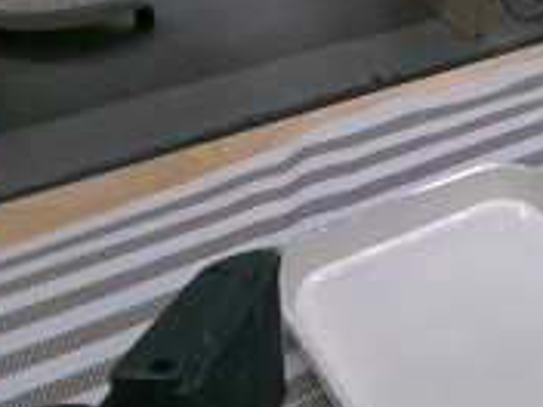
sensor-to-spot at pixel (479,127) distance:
380 mm
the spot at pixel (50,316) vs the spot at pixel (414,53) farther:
the spot at pixel (414,53)
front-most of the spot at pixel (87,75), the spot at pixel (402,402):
the spot at pixel (402,402)
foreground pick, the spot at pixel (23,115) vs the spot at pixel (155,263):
the spot at pixel (155,263)
